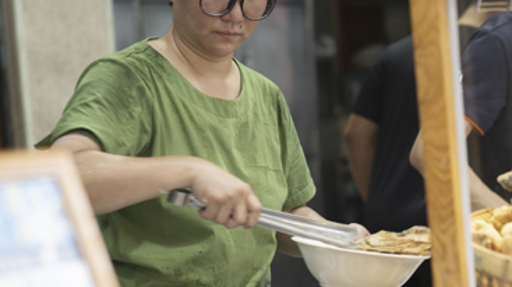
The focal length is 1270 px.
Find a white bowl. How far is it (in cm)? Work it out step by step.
Location: (357, 268)
Opposite edges: (303, 259), (410, 275)
Span in the image = √((410 − 303)² + (275 − 259)²) = 108 px
Physical span ≈ 14.9 cm
Distance = focal length × physical span ÷ span in the image = 1270 × 14.9 ÷ 108 = 175.2 cm
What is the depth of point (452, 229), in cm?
136.2
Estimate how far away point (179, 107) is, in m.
2.059
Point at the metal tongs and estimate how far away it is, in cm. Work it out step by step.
Location: (285, 223)
Opposite edges: (169, 195), (356, 238)
Span in the image = √((356 − 169)² + (238 − 195)²) = 192 px
Physical span ≈ 25.9 cm
Distance = focal length × physical span ÷ span in the image = 1270 × 25.9 ÷ 192 = 171.3 cm
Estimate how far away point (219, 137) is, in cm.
210.5
